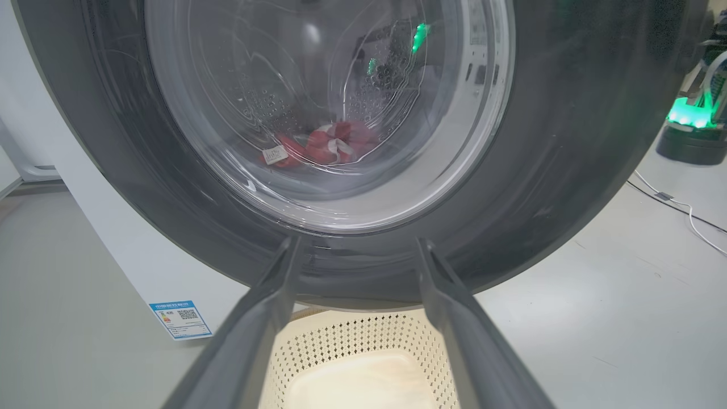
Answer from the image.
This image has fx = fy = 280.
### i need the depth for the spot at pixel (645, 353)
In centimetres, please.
51.6 centimetres.

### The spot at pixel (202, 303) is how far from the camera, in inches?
16.7 inches.

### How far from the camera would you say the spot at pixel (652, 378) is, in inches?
18.7 inches.

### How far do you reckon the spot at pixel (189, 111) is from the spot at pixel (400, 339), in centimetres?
45.8 centimetres.

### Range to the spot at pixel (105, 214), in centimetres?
30.5 centimetres.

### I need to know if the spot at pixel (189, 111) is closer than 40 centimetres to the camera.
Yep.

